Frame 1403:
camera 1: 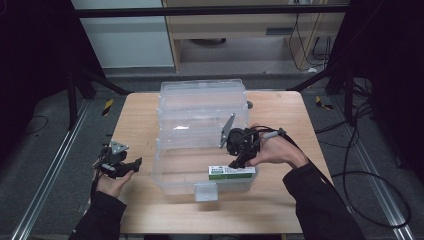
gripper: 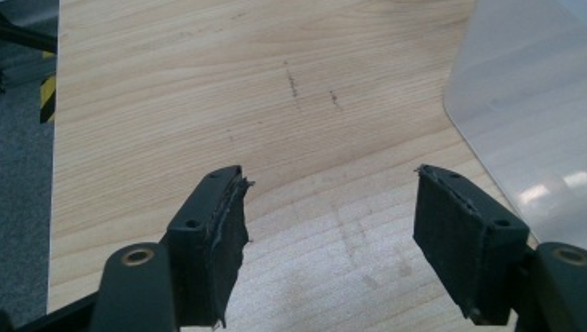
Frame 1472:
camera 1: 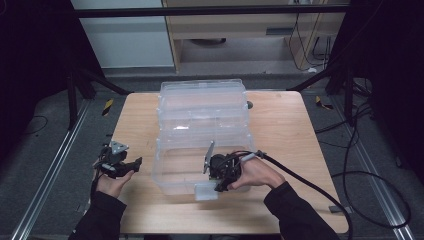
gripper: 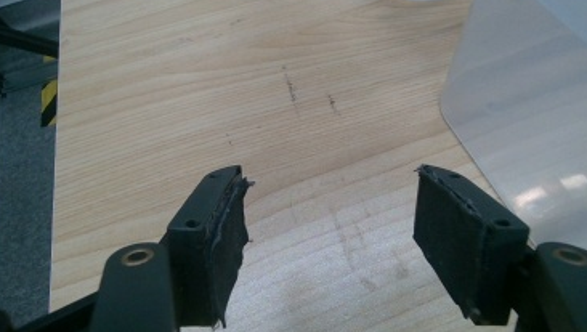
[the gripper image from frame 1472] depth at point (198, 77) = 0.228 m
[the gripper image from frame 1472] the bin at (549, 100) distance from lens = 0.118 m
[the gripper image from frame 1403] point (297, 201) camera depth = 0.176 m
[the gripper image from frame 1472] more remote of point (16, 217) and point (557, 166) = point (16, 217)
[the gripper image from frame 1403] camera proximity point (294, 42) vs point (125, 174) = point (125, 174)
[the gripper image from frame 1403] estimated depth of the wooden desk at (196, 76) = 0.224 m
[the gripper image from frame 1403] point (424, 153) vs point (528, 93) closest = point (528, 93)
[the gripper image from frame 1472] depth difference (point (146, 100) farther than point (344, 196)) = 0.047 m
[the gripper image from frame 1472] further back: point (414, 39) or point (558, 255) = point (414, 39)
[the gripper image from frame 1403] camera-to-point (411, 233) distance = 0.161 m
